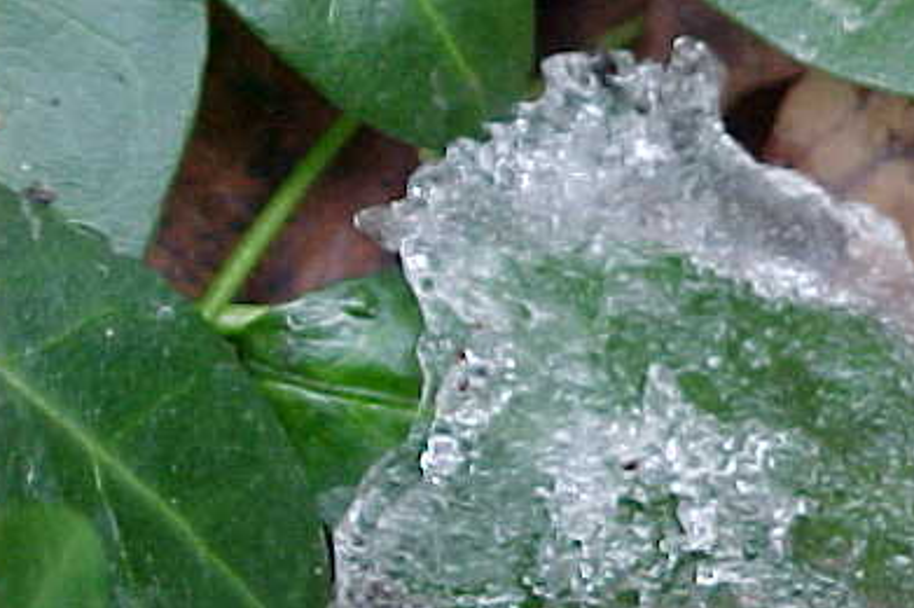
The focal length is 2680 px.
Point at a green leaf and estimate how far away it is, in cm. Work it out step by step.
Location: (340, 377)
Opposite edges: (330, 520), (344, 281)
Size in pixels = √((344 − 330)² + (520 − 281)²) = 239 px
Actual size ≈ 1.4 cm
Distance = focal length × actual size / size in pixels = 2680 × 1.4 / 239 = 15.7 cm
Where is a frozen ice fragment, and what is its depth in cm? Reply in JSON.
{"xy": [697, 480], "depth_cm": 15.3}
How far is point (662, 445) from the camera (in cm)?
15.3
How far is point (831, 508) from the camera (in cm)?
15.3
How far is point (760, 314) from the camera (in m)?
0.16
